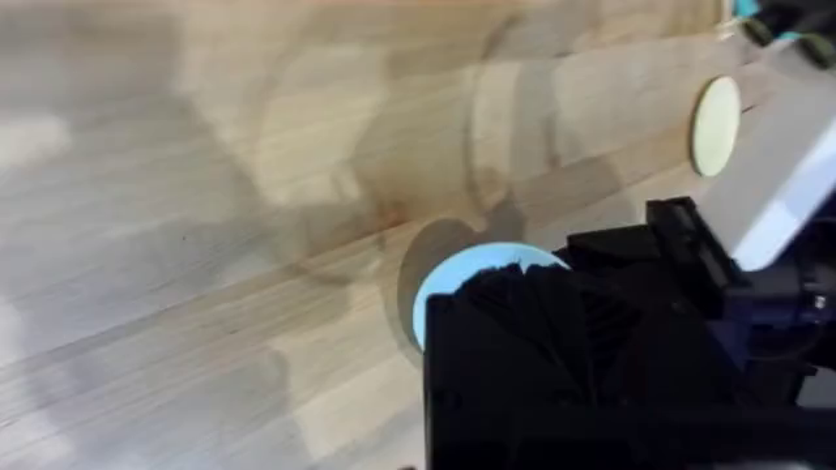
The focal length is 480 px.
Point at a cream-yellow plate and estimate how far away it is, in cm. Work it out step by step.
Location: (717, 124)
Edges: (708, 177), (720, 76)
Size in the image = √((720 − 708)² + (177 − 76)²) = 102 px
Physical size ≈ 11.7 cm
Depth = focal length × physical size / size in the image = 480 × 11.7 / 102 = 55.1 cm
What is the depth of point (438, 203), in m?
0.334
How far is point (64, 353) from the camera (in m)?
0.218
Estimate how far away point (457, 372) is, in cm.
13.4
